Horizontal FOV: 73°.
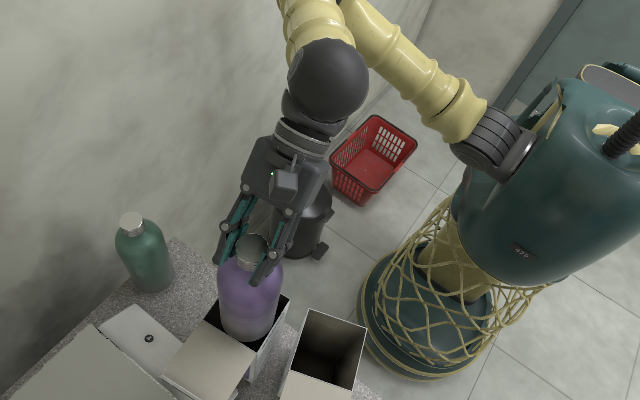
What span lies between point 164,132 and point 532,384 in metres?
1.843

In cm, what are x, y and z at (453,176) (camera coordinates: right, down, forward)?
(75.7, -13.3, 247.3)

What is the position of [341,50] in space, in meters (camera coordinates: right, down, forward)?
(0.021, -0.148, 0.432)

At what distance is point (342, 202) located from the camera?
2266 mm

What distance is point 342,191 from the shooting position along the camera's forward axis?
7.410 ft

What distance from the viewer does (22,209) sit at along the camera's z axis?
33.33 inches

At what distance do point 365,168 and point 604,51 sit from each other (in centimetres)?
129.6

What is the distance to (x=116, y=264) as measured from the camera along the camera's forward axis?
49.79 inches

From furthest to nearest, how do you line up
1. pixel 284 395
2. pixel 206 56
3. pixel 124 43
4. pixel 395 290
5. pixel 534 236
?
1. pixel 395 290
2. pixel 206 56
3. pixel 534 236
4. pixel 124 43
5. pixel 284 395

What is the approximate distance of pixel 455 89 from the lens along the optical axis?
3.099 feet

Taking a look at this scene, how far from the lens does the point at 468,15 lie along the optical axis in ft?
7.974

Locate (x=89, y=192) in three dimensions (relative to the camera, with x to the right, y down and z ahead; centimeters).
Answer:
(-51.9, -1.7, 98.2)

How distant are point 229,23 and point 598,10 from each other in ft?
6.126

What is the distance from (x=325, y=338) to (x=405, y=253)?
0.840m

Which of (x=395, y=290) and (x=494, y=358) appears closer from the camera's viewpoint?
(x=395, y=290)

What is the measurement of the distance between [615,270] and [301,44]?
8.127 ft

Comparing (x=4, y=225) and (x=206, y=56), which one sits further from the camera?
(x=206, y=56)

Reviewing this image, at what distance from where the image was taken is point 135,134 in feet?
3.276

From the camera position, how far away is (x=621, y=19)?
200.7 centimetres

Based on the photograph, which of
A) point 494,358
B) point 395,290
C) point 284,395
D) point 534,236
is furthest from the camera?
point 494,358

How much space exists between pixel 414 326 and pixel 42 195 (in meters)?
1.378

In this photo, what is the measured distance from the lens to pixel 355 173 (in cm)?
237.2

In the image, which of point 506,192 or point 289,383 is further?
point 506,192
